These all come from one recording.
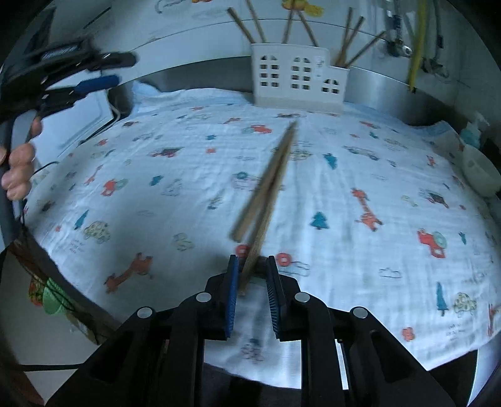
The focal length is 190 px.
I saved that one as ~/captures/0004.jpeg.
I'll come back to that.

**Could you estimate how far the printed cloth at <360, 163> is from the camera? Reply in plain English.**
Seen from the camera, the printed cloth at <360, 163> lies at a depth of 21.2 cm.

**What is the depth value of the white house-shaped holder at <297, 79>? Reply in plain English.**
From where the picture was taken, the white house-shaped holder at <297, 79> is about 29.9 cm away.

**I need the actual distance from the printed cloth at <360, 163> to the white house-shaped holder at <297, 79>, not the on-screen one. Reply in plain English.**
The distance from the printed cloth at <360, 163> to the white house-shaped holder at <297, 79> is 22.0 cm.

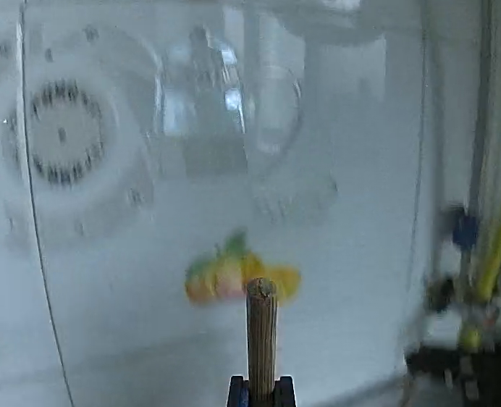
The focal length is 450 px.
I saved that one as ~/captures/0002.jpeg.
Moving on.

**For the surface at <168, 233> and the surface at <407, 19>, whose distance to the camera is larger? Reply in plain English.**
Of the surface at <168, 233> and the surface at <407, 19>, the more remote from the camera is the surface at <407, 19>.

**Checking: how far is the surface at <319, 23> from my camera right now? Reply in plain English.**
The image puts the surface at <319, 23> at a depth of 32.5 cm.

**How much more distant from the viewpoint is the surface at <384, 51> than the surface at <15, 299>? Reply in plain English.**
The surface at <384, 51> is farther from the camera than the surface at <15, 299> by 9.7 cm.

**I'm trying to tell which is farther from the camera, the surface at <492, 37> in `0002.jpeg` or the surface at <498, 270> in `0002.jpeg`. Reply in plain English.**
Comparing the surface at <498, 270> in `0002.jpeg` and the surface at <492, 37> in `0002.jpeg`, the more distant object is the surface at <498, 270> in `0002.jpeg`.

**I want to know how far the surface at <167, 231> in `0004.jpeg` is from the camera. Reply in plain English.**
Seen from the camera, the surface at <167, 231> in `0004.jpeg` lies at a depth of 15.7 cm.

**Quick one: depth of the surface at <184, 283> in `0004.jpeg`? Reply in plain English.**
Seen from the camera, the surface at <184, 283> in `0004.jpeg` lies at a depth of 12.5 cm.

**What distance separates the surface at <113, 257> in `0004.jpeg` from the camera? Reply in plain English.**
Looking through the camera, the surface at <113, 257> in `0004.jpeg` is about 13.8 cm away.

